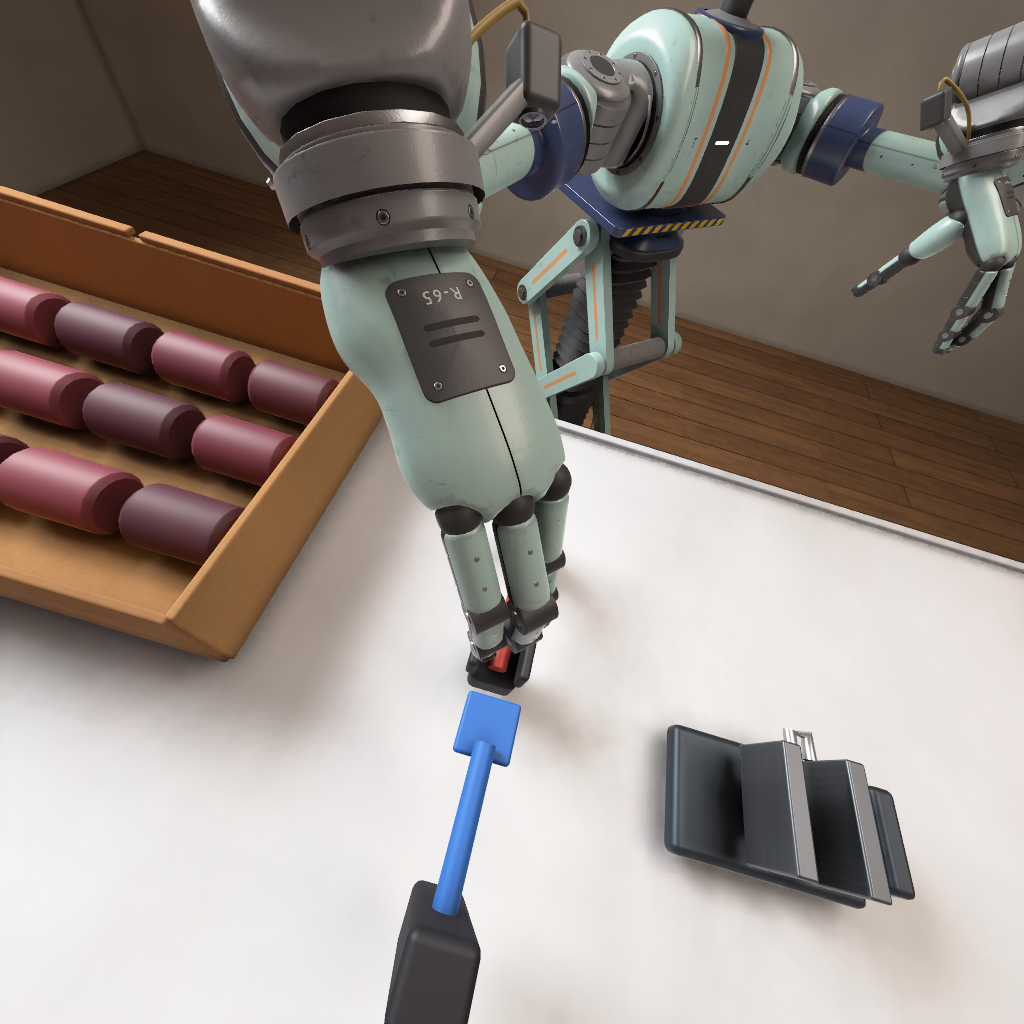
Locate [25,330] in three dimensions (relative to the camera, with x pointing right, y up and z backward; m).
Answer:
(-0.808, 0.301, -0.694)

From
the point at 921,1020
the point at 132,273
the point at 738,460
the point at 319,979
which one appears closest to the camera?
the point at 319,979

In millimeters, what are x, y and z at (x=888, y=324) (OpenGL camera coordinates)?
(2171, 1081, -2410)

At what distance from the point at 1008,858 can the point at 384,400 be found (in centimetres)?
99.1

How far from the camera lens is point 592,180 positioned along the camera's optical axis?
773mm

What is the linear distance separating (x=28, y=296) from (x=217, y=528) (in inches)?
22.75

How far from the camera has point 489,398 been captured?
14.1 centimetres

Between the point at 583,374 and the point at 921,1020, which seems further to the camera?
the point at 583,374

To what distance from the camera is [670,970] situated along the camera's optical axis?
0.455 m

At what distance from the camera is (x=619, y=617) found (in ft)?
2.188

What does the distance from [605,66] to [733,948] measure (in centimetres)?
106.0

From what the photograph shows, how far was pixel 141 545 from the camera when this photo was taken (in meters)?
0.545

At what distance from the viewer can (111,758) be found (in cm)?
46.9

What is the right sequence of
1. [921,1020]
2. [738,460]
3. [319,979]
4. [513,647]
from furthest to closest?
[738,460]
[921,1020]
[319,979]
[513,647]

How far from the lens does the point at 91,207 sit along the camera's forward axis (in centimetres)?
221.2

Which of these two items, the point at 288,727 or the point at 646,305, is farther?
the point at 646,305

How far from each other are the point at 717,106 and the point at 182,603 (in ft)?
3.047

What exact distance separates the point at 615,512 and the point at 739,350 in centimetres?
237.7

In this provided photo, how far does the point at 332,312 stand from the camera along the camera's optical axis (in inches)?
5.37

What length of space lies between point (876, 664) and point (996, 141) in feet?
2.290

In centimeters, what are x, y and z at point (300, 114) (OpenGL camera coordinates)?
(-5.7, 10.8, -11.3)

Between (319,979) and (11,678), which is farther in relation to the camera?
(11,678)

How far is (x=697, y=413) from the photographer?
2.171 meters
